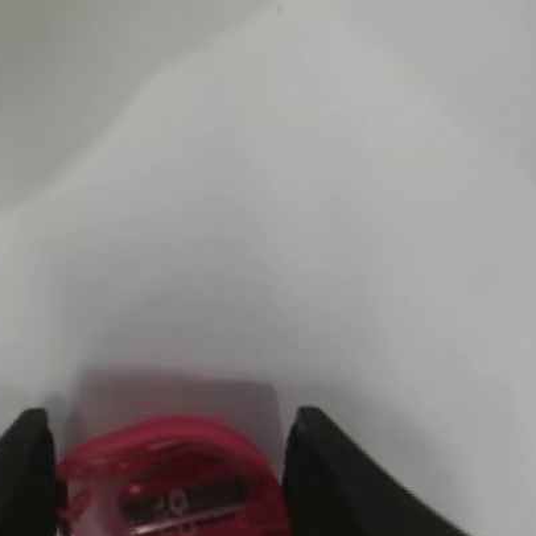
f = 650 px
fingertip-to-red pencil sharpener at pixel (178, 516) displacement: right by 1 mm / down by 5 mm / back by 18 mm
